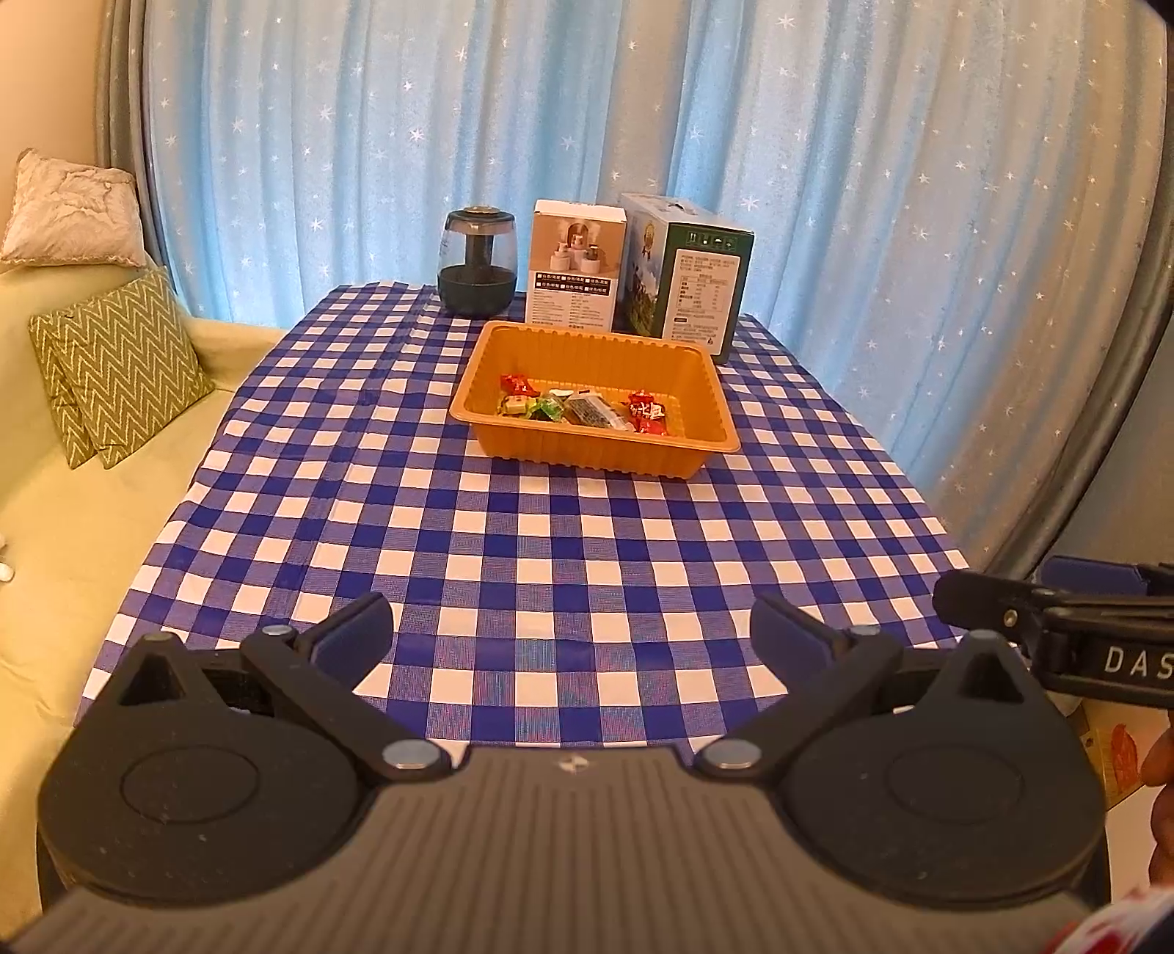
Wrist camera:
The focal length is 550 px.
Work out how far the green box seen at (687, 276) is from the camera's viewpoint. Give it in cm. 69.3
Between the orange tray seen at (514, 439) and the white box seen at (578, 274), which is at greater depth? white box
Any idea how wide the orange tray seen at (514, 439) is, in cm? 27.4
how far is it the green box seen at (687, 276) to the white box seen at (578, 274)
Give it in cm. 16.3
